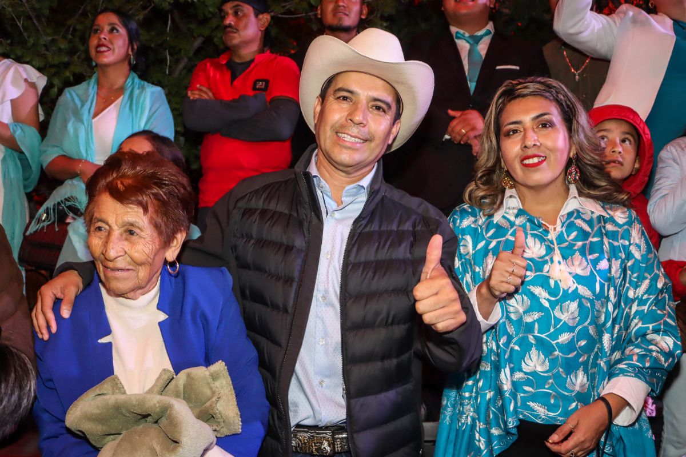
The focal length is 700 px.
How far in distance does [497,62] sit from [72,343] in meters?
2.90

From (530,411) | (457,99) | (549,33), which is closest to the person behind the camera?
(530,411)

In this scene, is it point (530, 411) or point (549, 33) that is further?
point (549, 33)

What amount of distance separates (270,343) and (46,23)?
372 centimetres

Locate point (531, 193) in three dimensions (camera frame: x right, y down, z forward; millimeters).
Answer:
(798, -146, 2945)

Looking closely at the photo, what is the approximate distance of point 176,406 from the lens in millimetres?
2037

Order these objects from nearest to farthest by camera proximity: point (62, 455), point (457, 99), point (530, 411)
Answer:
point (62, 455), point (530, 411), point (457, 99)

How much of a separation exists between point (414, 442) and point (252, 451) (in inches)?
25.4

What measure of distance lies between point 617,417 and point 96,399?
6.06 feet

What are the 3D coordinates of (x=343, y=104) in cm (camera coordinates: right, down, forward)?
(0, -49, 278)

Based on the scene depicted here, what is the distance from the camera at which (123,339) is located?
2352 millimetres

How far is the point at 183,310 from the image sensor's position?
2.36 meters

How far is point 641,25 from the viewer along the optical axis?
4.25 m

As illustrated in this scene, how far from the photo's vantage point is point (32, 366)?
2398mm

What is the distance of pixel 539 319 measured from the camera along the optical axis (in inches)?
105

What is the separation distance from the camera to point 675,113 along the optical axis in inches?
170

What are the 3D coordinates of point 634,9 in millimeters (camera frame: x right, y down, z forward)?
(1822, -1371, 4363)

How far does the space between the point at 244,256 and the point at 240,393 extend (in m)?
0.53

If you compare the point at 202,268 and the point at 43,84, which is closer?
the point at 202,268

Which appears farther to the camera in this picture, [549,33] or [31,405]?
[549,33]

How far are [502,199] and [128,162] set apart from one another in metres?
1.53

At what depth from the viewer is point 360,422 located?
8.02 feet

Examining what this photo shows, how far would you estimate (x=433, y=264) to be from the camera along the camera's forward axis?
2291 millimetres
